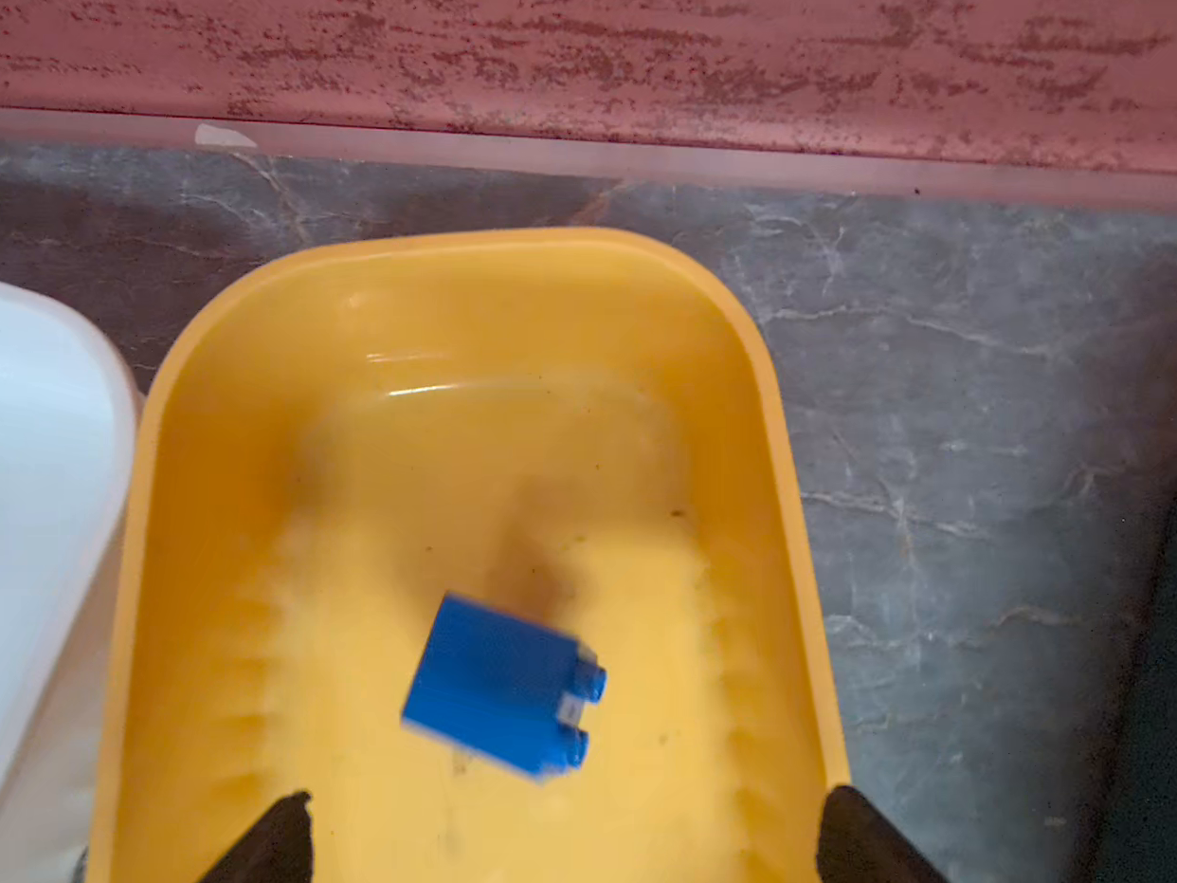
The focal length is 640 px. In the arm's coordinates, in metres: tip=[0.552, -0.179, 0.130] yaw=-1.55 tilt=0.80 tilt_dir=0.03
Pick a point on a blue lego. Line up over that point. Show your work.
Blue lego: at (500, 681)
Going straight down, the gripper lands at: (563, 776)
Error right in the image ~ -0.018 m
Error up in the image ~ 0.022 m
Image right, in the arm's axes = (cos(yaw), sin(yaw)) = (cos(-1.55), sin(-1.55)) = (0.021, -1.000)
Image up, in the arm's axes = (-sin(yaw), cos(yaw)) = (1.000, 0.021)
Move = error right * image right + error up * image up = -0.018 * (0.021, -1.000) + 0.022 * (1.000, 0.021) = (0.022, 0.018) m
Target = tip + move = (0.552, -0.179) + (0.022, 0.018) = (0.574, -0.161) m
Distance to move = sqrt(0.022**2 + 0.018**2) = 0.028 m
Lined up to begin with (within 0.02 m)? 0.028 >= 0.02, so no
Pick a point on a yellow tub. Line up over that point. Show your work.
Yellow tub: at (451, 311)
Going straight down, the gripper lands at: (563, 776)
Error right in the image ~ -0.033 m
Error up in the image ~ 0.124 m
Image right, in the arm's axes = (cos(yaw), sin(yaw)) = (cos(-1.55), sin(-1.55)) = (0.021, -1.000)
Image up, in the arm's axes = (-sin(yaw), cos(yaw)) = (1.000, 0.021)
Move = error right * image right + error up * image up = -0.033 * (0.021, -1.000) + 0.124 * (1.000, 0.021) = (0.123, 0.036) m
Target = tip + move = (0.552, -0.179) + (0.123, 0.036) = (0.675, -0.143) m
Distance to move = sqrt(0.123**2 + 0.036**2) = 0.128 m
Lined up to begin with (within 0.02 m)? 0.128 >= 0.02, so no
